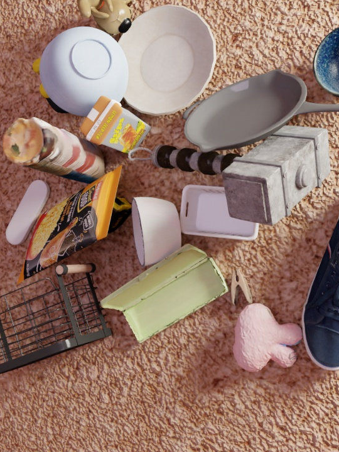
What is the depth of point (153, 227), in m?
0.911
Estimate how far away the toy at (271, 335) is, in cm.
89.9
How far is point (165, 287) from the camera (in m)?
0.928
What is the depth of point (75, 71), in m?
0.904
